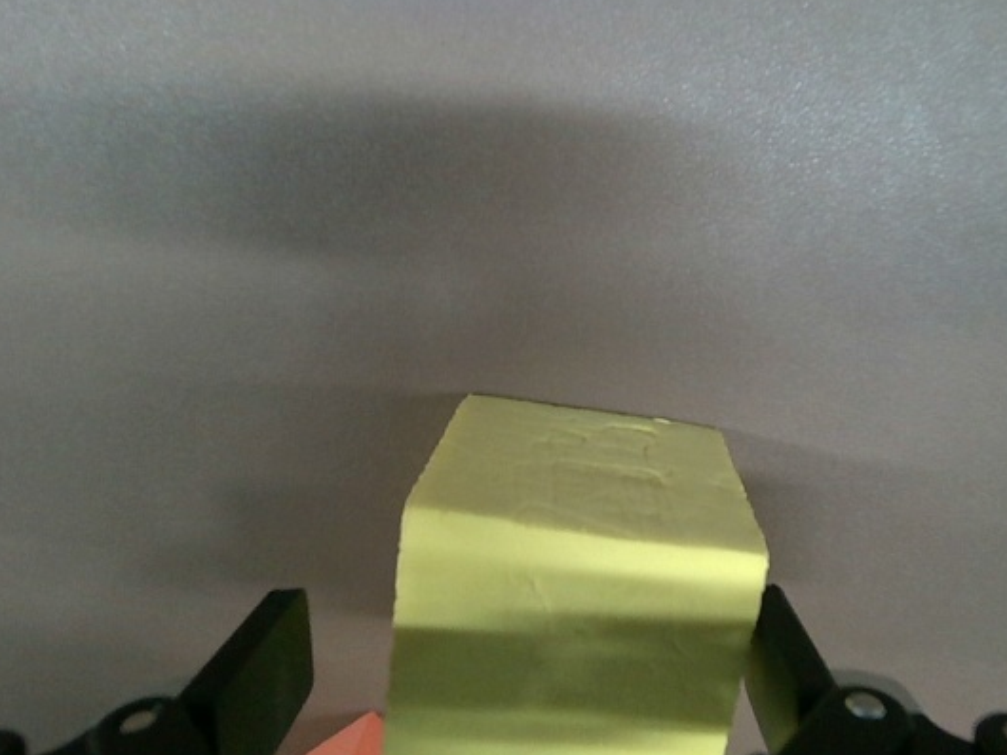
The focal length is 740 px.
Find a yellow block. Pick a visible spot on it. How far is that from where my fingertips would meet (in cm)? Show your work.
Where the fingertips would meet: at (528, 596), depth ≈ 16.4 cm
Yellow block: at (582, 552), depth ≈ 11.8 cm
Forward = object depth − fingertip depth = 11.8 − 16.4 = -4.6 cm
Right of the fingertips ≈ 1.2 cm
Down from the fingertips ≈ -2.4 cm
Total distance = √(forward² + right² + down²) = √((-4.6)² + 1.2² + (-2.4)²) = 5.3 cm
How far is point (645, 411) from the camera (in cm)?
17.5
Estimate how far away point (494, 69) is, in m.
0.157
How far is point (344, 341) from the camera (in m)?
0.174
